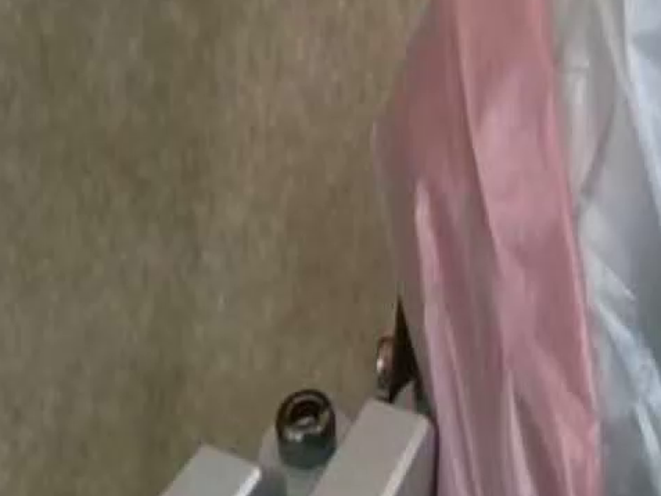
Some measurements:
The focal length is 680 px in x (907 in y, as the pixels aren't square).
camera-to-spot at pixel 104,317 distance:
14.5 inches
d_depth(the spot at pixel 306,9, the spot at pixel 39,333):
2.4 inches
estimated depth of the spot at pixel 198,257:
15.0 inches
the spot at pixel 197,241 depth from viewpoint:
15.0 inches
